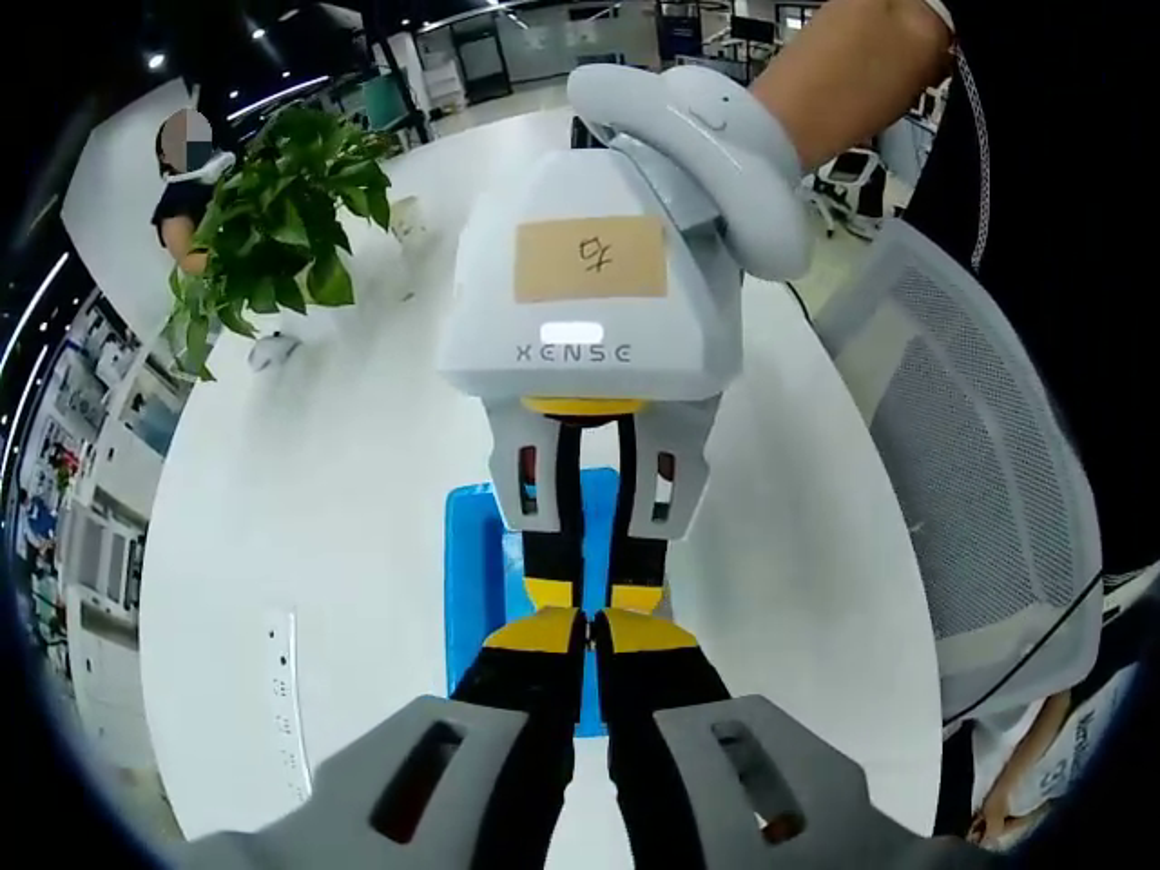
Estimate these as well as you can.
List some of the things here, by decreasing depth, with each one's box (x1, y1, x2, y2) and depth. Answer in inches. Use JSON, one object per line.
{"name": "white computer mouse", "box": [246, 332, 301, 372], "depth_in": 18.2}
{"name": "blue plastic tray", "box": [444, 468, 618, 738], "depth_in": 10.2}

